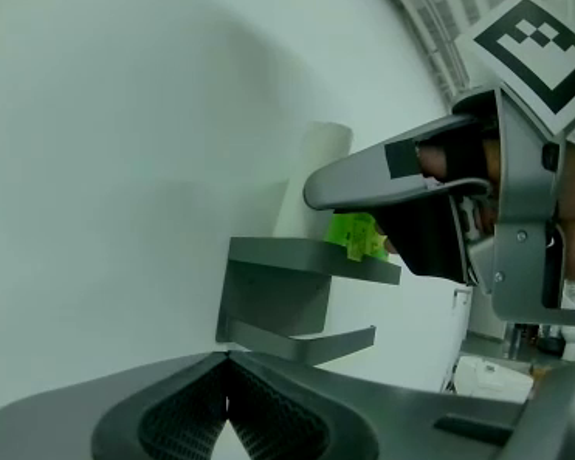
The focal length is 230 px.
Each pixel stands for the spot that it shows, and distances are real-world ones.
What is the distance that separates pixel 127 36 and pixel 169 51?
3.9 centimetres

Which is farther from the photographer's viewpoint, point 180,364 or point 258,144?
point 258,144

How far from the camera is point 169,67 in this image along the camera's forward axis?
158 millimetres

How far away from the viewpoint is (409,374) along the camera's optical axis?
0.660m

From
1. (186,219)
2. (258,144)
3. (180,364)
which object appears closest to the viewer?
(180,364)

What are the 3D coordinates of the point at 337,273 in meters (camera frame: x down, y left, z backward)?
(0.029, -0.033, -0.158)

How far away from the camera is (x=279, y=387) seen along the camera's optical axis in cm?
7.1

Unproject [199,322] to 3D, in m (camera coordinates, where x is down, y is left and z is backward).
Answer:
(0.078, 0.070, -0.174)

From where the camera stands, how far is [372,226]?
0.219 metres

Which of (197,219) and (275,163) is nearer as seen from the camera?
(197,219)

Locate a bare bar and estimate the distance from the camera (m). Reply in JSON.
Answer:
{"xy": [315, 346], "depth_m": 0.159}

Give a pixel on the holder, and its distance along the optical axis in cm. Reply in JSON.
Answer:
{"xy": [299, 264], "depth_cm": 14.9}

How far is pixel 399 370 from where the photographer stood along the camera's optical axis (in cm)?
56.7

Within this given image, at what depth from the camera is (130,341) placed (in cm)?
13.1

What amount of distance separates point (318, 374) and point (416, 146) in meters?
0.118

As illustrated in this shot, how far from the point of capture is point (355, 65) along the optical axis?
0.444 meters

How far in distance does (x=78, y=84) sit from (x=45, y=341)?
0.179 meters

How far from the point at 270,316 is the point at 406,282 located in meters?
0.458

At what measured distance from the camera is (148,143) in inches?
5.78
